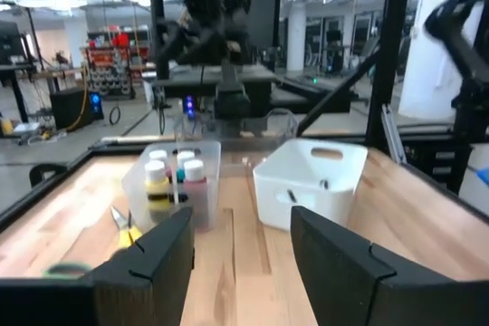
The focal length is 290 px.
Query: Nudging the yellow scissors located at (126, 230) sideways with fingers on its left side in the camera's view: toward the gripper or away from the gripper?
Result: Toward the gripper
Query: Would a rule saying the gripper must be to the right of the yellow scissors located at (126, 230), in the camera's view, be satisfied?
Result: Yes
